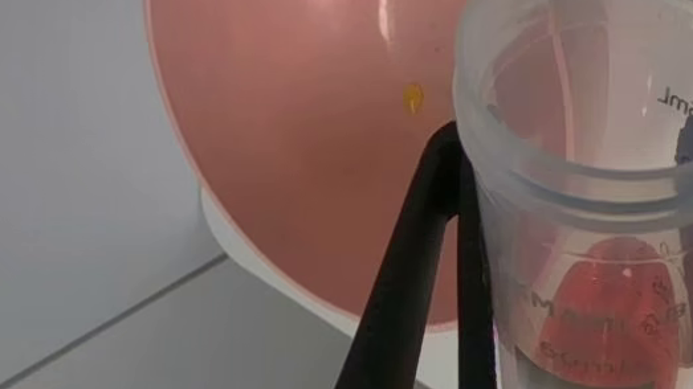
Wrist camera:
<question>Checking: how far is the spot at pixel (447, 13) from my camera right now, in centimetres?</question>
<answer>about 28.4 centimetres</answer>
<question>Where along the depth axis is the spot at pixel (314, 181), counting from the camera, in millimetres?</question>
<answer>about 302 millimetres</answer>
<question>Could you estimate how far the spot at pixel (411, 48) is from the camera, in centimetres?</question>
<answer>about 29.8 centimetres</answer>
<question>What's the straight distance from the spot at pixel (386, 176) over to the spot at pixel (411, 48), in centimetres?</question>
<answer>about 4.6 centimetres</answer>
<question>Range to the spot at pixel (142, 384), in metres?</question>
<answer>about 0.464 metres</answer>
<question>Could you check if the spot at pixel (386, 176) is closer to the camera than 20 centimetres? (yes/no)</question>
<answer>no</answer>
